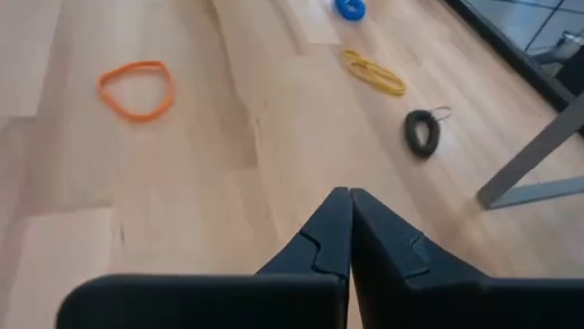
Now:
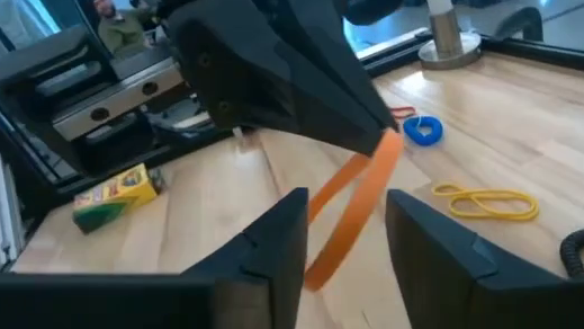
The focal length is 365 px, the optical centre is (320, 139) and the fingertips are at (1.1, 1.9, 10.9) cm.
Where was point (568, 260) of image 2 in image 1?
[408, 125]
